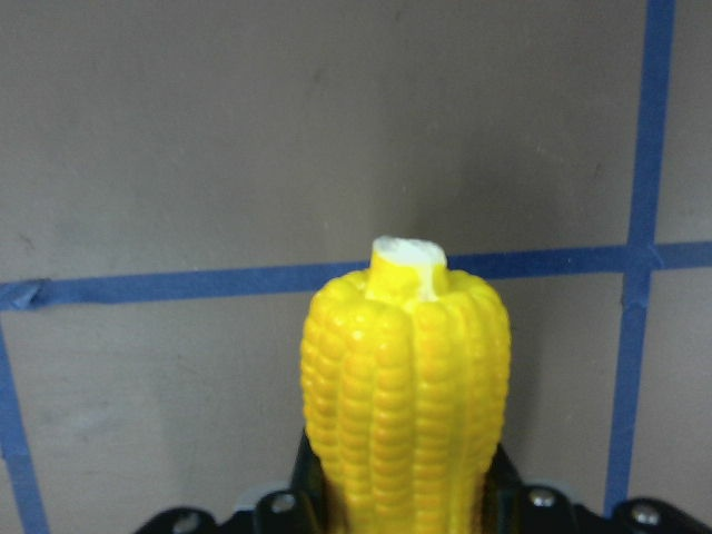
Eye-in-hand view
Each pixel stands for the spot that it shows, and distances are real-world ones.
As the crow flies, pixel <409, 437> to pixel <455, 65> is 11.9 cm.
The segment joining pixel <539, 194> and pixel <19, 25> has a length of 17.7 cm.
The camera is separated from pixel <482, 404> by 11.5 cm.
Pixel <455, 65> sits 16.9 cm from the camera.
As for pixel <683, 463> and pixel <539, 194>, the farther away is pixel <683, 463>.
